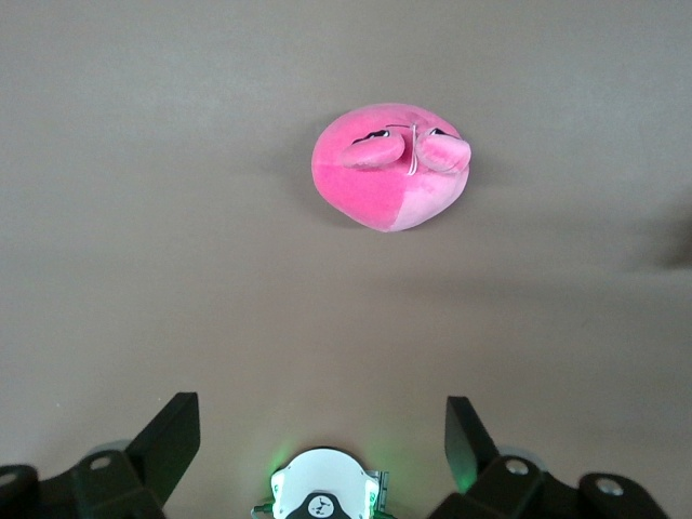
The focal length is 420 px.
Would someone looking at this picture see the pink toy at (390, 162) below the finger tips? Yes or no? No.
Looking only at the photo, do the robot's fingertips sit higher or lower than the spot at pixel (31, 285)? In the photo, the robot's fingertips appear lower than the spot at pixel (31, 285).
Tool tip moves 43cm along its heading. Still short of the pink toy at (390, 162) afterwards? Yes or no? no
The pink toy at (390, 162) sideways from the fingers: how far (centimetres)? Compared with the fingertips, the pink toy at (390, 162) sits off to the side by 5cm right.
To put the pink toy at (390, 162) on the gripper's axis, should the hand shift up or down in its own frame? In the end effector's frame, the vertical direction toward the pink toy at (390, 162) is up.
